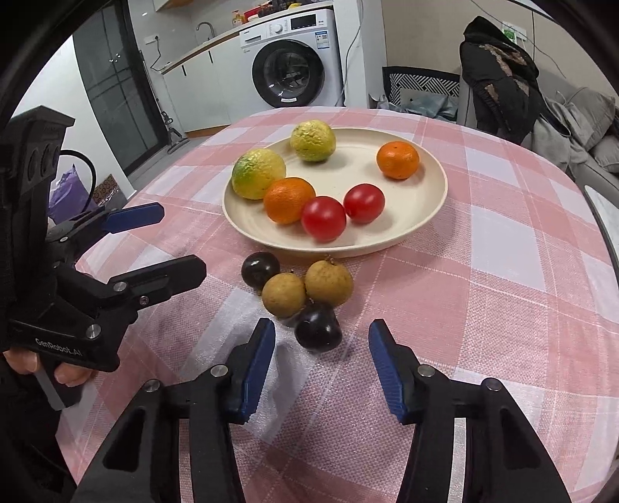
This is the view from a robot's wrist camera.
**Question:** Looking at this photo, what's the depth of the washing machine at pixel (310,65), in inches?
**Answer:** That's 35.7 inches.

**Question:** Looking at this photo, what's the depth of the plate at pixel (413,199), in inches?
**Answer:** That's 7.4 inches.

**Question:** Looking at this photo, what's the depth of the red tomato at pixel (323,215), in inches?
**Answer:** That's 5.9 inches.

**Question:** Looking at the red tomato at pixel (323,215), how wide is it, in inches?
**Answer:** Around 1.2 inches, I'd say.

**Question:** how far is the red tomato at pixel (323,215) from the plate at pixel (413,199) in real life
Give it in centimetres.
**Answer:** About 9.0 centimetres, straight-line.

